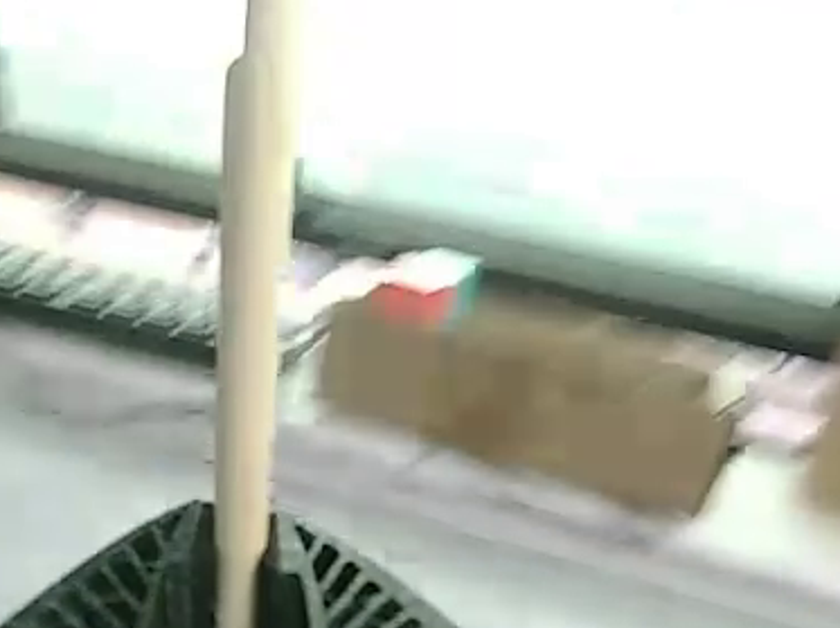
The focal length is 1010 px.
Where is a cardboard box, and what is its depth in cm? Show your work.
Pixel: (579, 399)
Edge pixels: (332, 326), (727, 443)
Size in pixels = sqrt((727 - 332)**2 + (443 - 326)**2) = 412 px
Physical size ~ 17.4 cm
Depth = focal length * physical size / size in pixels = 1010 * 17.4 / 412 = 42.7 cm
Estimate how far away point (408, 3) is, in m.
0.742
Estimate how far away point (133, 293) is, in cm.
54.9
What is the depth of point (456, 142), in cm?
76.5
